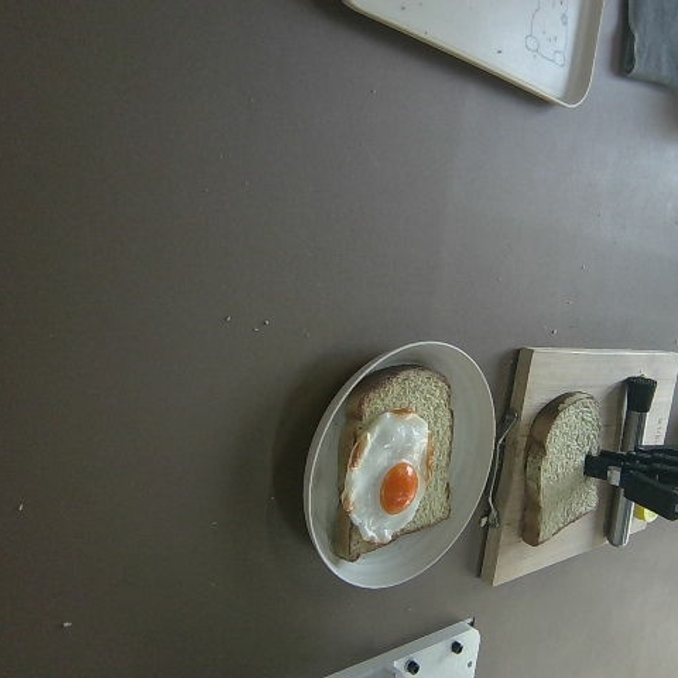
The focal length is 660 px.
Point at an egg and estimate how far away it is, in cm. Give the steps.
Pixel: (391, 458)
Opposite edges: (366, 538), (409, 410)
Size in the image = sqrt((409 - 366)^2 + (538 - 410)^2) = 135 px
True size ≈ 10.1 cm
Distance = focal length * true size / size in the image = 660 * 10.1 / 135 = 49.4 cm
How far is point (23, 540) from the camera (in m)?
0.352
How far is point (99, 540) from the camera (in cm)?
38.1
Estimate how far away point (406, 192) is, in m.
0.493
